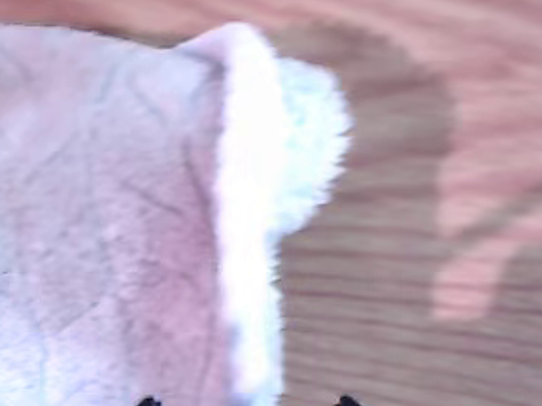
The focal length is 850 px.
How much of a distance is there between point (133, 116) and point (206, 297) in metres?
0.04

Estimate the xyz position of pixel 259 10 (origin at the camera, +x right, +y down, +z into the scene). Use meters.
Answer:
(-0.002, -0.041, 0.184)

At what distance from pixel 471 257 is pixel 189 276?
5.3cm

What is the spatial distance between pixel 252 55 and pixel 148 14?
0.05 metres

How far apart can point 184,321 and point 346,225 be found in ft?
0.12

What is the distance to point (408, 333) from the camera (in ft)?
0.53

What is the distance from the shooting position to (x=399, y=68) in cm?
17.0

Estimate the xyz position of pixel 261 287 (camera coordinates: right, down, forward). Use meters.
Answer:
(-0.002, 0.014, 0.141)

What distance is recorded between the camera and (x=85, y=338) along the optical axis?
17.8 cm

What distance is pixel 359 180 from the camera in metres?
0.17

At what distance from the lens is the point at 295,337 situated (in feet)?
0.56

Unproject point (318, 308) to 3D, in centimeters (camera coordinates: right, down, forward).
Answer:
(0.9, 2.1, 17.0)

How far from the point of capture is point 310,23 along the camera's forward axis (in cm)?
17.9

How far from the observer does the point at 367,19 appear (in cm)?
17.4

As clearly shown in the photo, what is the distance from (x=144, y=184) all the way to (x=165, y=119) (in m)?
0.01

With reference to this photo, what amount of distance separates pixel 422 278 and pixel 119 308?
0.201ft

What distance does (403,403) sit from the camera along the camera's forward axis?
0.529 feet

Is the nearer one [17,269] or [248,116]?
[248,116]

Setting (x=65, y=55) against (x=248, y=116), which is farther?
(x=65, y=55)

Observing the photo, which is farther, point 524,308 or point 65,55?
point 65,55

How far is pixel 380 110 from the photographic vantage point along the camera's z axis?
0.17m
